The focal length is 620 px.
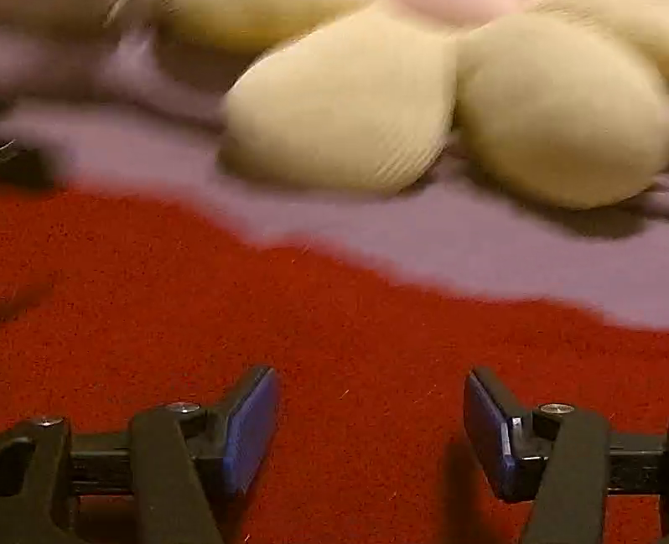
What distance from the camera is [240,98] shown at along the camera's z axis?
17.22 inches

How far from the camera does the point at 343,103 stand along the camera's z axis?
42.1 centimetres

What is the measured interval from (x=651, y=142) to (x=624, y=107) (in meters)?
0.031

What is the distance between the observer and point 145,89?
514 millimetres

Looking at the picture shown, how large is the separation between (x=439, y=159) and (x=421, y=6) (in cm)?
15.6

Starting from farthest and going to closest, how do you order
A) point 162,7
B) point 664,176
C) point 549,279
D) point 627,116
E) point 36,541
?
1. point 162,7
2. point 664,176
3. point 627,116
4. point 549,279
5. point 36,541

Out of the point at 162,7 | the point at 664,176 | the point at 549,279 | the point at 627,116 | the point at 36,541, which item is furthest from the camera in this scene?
the point at 162,7

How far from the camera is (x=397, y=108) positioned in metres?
0.427

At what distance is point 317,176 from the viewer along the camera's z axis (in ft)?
1.368

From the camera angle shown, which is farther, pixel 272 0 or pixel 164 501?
pixel 272 0

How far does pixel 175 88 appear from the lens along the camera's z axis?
0.506 m

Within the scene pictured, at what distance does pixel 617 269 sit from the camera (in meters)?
0.358

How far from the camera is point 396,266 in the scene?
33.7 cm

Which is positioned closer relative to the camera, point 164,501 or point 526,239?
point 164,501

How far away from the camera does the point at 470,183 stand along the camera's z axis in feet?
1.501

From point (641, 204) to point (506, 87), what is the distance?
0.138 meters

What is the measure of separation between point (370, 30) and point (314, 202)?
0.525 ft

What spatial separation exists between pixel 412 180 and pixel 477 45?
0.128 meters

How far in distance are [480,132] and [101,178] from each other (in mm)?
276

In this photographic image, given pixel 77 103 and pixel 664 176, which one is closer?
pixel 664 176

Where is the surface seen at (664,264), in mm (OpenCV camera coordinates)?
(216, -2, 370)

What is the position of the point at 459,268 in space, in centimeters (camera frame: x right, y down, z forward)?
(6.9, -0.2, 34.3)

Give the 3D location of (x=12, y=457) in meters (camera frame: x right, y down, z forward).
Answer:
(-0.048, 0.028, 0.081)
